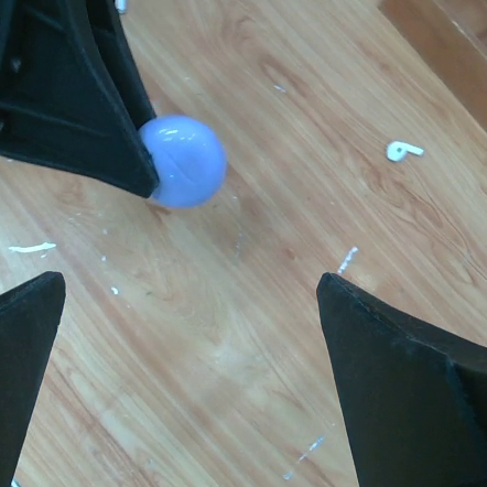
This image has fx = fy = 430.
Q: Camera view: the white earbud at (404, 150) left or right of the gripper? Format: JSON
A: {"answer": "right"}
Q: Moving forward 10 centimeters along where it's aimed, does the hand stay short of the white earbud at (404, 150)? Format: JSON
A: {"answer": true}
